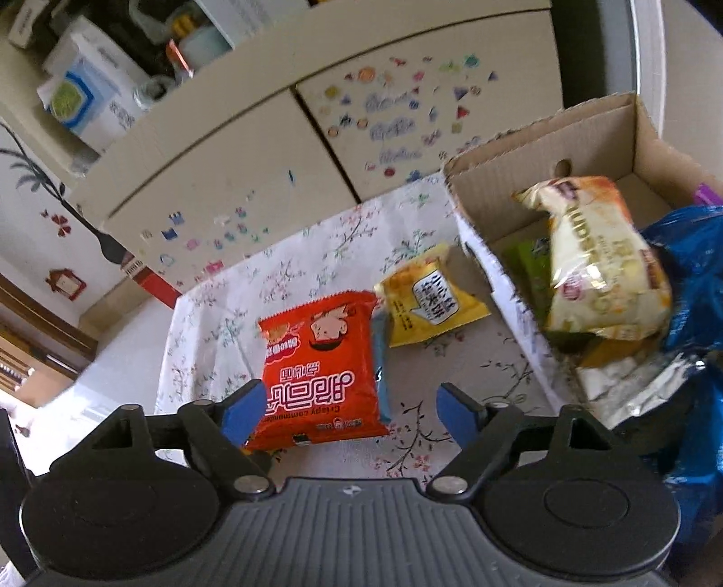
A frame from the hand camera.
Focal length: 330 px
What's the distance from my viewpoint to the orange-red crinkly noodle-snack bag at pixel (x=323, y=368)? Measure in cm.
Roughly 20.2 cm
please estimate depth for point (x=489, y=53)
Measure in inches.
Roughly 8.8 in
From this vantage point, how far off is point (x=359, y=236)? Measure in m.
Roughly 0.323 m
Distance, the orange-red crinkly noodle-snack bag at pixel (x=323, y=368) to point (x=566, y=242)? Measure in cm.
Roughly 15.5 cm
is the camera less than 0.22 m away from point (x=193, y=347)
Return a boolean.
False
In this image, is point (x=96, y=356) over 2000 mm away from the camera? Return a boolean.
False
